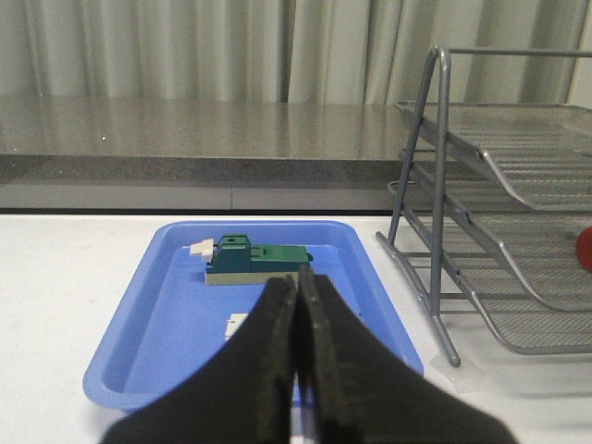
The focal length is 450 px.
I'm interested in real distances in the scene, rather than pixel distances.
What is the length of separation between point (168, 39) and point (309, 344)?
1256 millimetres

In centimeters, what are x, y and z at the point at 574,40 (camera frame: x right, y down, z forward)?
(76.6, -44.4, 125.9)

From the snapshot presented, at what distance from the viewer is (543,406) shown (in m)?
0.369

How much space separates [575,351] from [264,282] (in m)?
0.306

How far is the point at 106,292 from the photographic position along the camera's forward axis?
1.654 feet

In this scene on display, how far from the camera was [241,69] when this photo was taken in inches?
50.14

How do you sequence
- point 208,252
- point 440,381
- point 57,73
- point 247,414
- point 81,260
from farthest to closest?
1. point 57,73
2. point 81,260
3. point 208,252
4. point 440,381
5. point 247,414

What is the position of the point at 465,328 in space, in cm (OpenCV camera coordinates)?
(17.1, 12.9, 46.3)

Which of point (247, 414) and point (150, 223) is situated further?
point (150, 223)

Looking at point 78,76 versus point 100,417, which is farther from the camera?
point 78,76

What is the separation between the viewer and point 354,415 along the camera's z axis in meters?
0.060

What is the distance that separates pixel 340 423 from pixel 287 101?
1.266 meters

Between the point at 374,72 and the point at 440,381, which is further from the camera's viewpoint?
the point at 374,72

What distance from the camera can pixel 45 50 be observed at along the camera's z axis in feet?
3.952

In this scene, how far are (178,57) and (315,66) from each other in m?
0.379

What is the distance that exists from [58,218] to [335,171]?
427mm

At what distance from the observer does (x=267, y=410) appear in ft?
0.211

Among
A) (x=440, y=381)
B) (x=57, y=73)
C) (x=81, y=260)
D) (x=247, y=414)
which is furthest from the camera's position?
(x=57, y=73)

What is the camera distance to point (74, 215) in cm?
70.3

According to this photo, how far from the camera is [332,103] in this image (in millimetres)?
1291

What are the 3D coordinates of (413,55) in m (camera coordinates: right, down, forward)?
(0.327, -0.409, 1.282)

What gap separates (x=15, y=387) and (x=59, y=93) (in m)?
1.054

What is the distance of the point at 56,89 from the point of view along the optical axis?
1.228m
